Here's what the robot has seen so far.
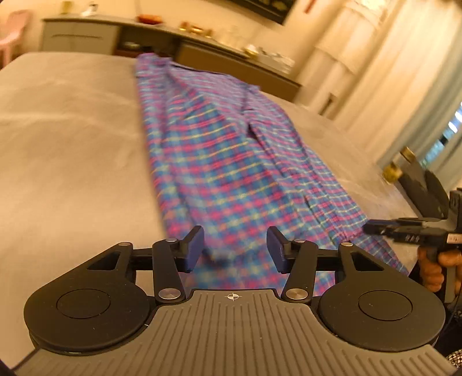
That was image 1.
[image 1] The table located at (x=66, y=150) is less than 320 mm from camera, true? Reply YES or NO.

YES

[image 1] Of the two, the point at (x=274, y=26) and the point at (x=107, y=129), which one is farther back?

point at (x=274, y=26)

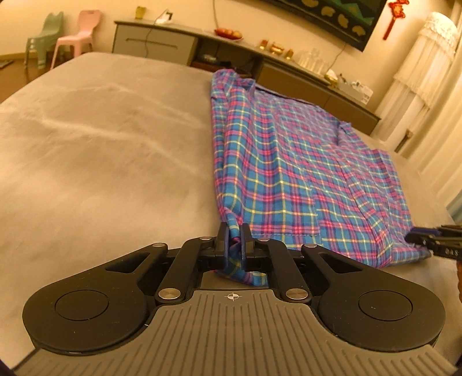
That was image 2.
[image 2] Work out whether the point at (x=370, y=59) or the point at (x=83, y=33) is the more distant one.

point at (x=370, y=59)

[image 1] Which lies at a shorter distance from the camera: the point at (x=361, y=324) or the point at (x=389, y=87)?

point at (x=361, y=324)

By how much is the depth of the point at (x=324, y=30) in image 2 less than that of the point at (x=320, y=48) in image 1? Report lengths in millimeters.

305

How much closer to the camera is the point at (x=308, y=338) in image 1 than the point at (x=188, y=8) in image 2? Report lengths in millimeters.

1174

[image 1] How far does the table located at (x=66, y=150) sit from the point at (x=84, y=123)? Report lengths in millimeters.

55

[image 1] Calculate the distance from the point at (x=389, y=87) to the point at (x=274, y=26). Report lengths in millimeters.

1176

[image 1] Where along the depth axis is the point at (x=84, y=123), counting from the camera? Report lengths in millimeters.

220

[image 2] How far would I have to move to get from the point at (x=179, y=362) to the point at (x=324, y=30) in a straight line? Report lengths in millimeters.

1997

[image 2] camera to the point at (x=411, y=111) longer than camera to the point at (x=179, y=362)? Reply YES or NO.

YES

